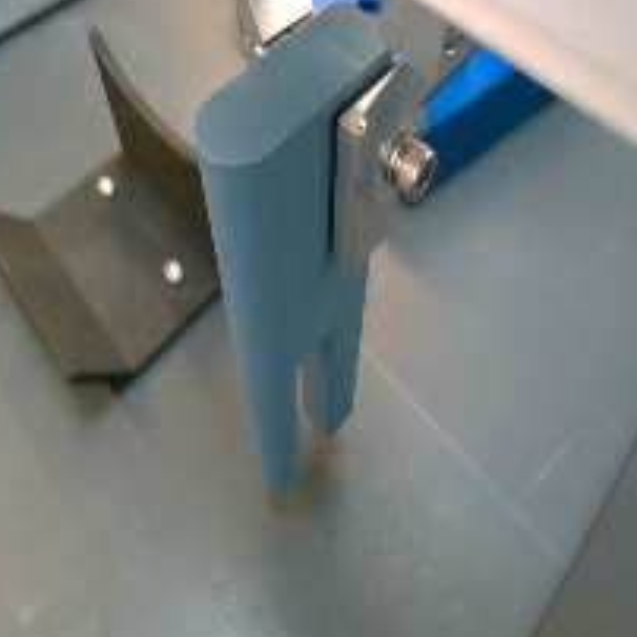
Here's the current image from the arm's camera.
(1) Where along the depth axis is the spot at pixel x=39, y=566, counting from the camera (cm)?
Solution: 23.0 centimeters
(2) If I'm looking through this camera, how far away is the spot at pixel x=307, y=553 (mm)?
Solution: 236 millimeters
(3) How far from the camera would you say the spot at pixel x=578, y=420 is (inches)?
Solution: 10.5 inches
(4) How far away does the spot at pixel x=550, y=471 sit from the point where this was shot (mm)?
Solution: 255 millimeters
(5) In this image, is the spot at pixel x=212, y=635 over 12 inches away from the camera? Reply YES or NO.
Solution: NO
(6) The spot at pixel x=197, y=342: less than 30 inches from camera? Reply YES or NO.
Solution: YES
